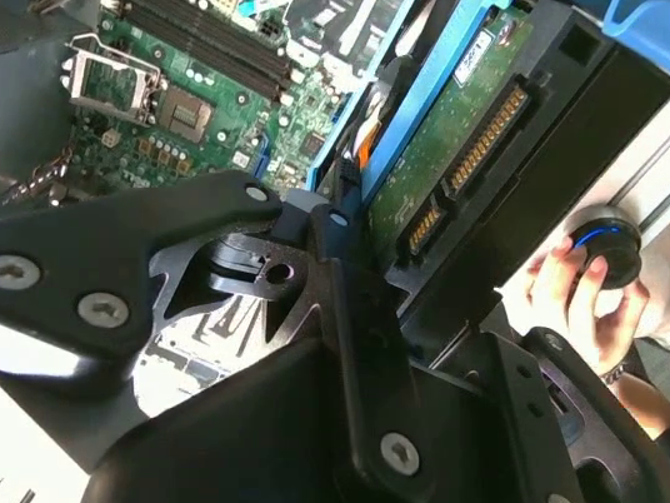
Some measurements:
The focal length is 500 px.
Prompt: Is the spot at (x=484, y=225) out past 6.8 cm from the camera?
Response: yes

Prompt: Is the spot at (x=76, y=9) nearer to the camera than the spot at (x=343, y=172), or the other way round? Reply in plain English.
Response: Between the spot at (x=343, y=172) and the spot at (x=76, y=9), the lens is nearest to the spot at (x=343, y=172).

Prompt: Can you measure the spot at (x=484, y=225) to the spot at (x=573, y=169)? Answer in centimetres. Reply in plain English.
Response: The actual distance between the spot at (x=484, y=225) and the spot at (x=573, y=169) is close to 2.0 cm.

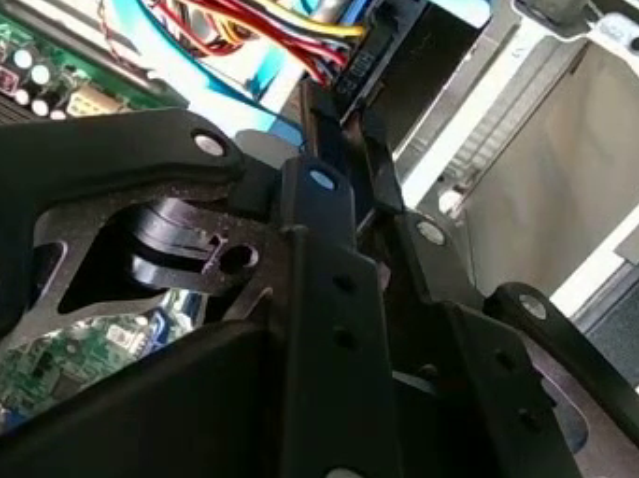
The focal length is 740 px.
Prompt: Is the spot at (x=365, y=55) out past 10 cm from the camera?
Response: yes

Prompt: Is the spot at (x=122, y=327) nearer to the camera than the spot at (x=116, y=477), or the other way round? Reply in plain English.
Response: Between the spot at (x=116, y=477) and the spot at (x=122, y=327), the lens is nearest to the spot at (x=116, y=477).

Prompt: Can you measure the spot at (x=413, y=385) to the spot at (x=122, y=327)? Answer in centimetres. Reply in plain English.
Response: The actual distance between the spot at (x=413, y=385) and the spot at (x=122, y=327) is close to 31.1 cm.

